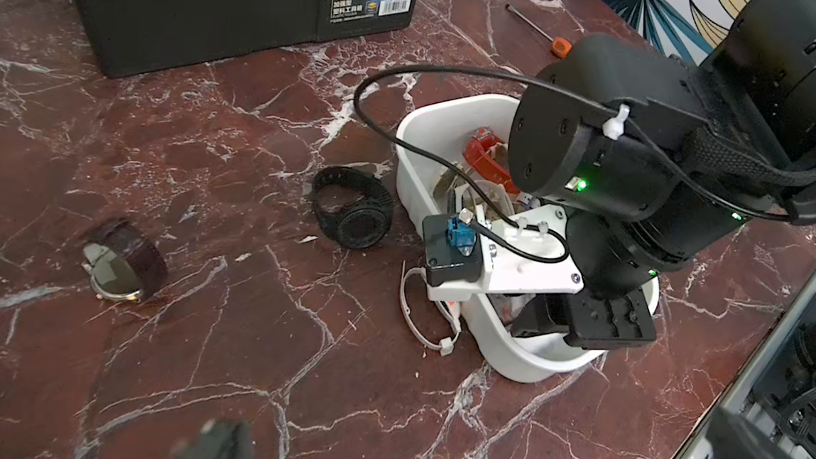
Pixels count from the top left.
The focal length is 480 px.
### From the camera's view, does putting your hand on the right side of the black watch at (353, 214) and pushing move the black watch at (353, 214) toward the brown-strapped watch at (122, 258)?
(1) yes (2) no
(1) yes

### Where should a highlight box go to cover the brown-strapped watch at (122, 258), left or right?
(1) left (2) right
(1) left

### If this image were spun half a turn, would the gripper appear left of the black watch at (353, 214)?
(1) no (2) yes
(2) yes

